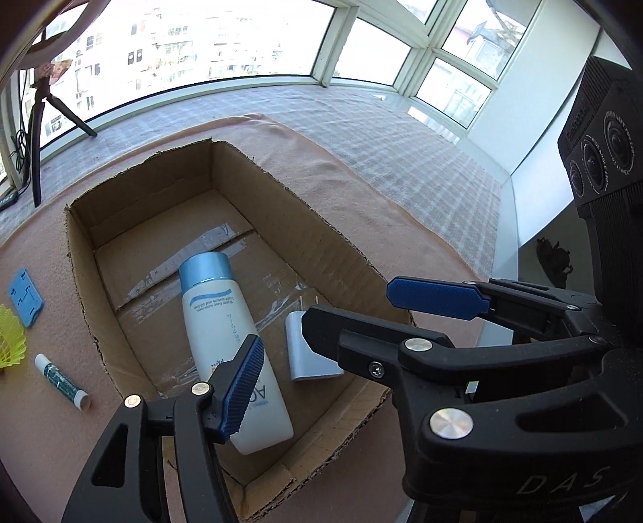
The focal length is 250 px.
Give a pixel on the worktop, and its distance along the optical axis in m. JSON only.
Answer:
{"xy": [370, 201], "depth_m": 0.317}

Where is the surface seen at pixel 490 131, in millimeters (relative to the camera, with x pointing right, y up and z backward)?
(867, 737, -897)

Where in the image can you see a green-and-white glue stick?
[60,380]

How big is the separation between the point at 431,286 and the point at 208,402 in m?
0.115

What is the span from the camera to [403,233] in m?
0.304

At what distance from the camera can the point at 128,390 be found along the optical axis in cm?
9.1

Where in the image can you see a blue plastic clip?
[25,297]

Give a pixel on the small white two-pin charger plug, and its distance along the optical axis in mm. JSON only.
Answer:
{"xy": [302, 354], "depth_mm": 154}

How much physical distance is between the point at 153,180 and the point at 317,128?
1.122 ft

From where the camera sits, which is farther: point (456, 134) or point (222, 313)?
point (456, 134)

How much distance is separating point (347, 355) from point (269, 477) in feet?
0.370

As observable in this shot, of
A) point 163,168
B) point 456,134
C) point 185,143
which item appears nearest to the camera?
point 163,168

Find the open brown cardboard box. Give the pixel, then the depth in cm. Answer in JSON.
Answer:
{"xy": [342, 258], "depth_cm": 18.1}

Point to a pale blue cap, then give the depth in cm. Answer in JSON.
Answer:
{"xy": [205, 269], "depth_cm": 16.3}

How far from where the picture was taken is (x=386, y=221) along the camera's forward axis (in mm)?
306

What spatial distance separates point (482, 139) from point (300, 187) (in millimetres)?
1240

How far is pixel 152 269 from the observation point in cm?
17.5

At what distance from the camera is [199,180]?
0.733 feet

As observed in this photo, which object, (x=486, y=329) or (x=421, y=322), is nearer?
(x=421, y=322)

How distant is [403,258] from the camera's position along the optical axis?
278 millimetres

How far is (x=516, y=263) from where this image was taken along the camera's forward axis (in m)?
0.396

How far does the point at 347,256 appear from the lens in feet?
0.582

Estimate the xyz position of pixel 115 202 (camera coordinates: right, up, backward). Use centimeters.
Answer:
(-18.6, 6.4, -15.7)
